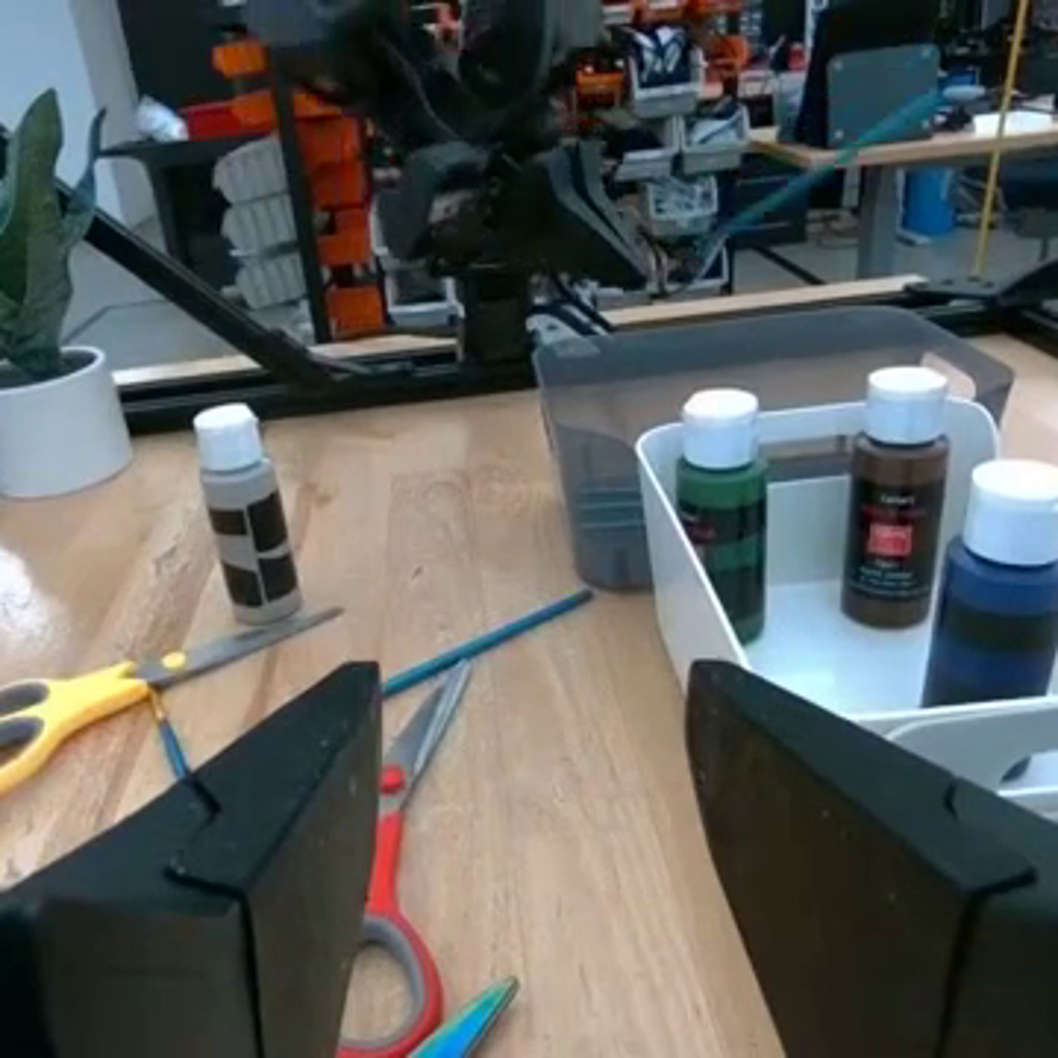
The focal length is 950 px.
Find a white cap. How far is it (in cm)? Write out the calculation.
Position in the image: (1027, 495)
Endpoints: (1014, 566), (1031, 461)
Size in pixels = √((1031 - 1014)² + (566 - 461)²) = 106 px
Physical size ≈ 3.1 cm
Depth = focal length × physical size / size in pixels = 950 × 3.1 / 106 = 27.8 cm
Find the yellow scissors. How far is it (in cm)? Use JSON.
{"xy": [1, 733], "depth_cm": 38.6}
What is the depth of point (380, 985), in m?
0.263
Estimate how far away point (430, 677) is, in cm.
39.3
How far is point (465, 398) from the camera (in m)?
0.696
